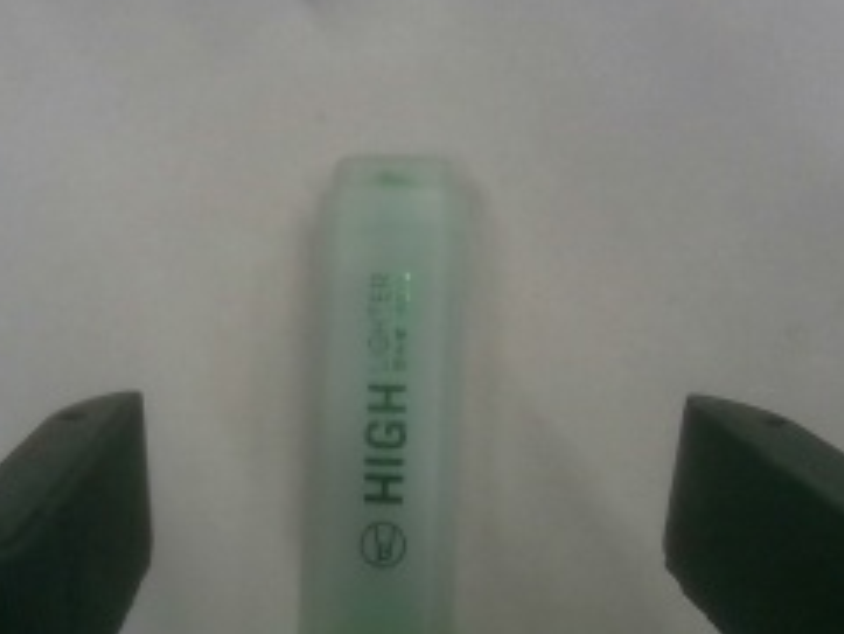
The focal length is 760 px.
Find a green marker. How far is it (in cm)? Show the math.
Pixel: (379, 537)
Opposite edges: (317, 479), (454, 485)
Apparent size = √((454 - 317)² + (485 - 479)²) = 137 px
True size ≈ 2.2 cm
Depth = focal length × true size / apparent size = 760 × 2.2 / 137 = 12.2 cm
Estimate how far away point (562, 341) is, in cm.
13.3
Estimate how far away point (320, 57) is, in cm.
14.4
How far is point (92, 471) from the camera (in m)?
0.081
